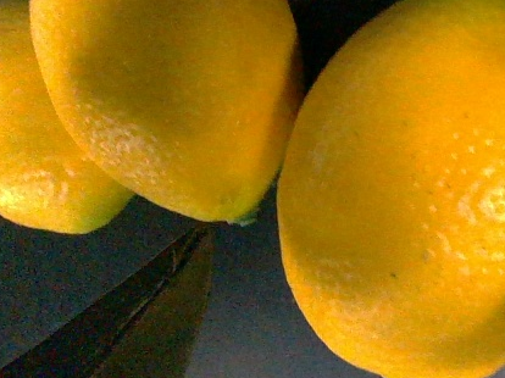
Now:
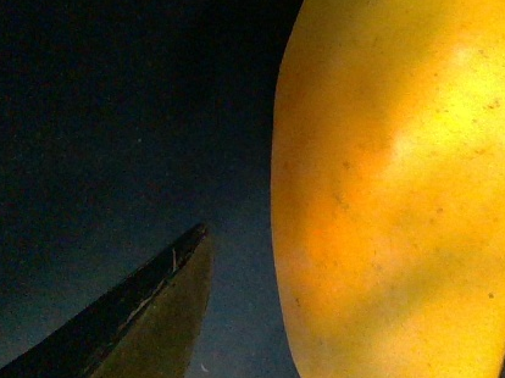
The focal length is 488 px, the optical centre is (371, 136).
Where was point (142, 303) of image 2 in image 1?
on the gripper
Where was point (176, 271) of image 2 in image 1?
on the gripper
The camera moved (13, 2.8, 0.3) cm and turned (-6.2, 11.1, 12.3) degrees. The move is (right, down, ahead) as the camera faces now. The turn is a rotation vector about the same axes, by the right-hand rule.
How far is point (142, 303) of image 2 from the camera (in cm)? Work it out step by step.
Same point in image 1: it moves with the camera, so can't triangulate
Estimated depth ≈ 7.5 cm
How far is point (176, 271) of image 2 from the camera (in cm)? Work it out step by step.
Same point in image 1: it moves with the camera, so can't triangulate
Estimated depth ≈ 8.3 cm
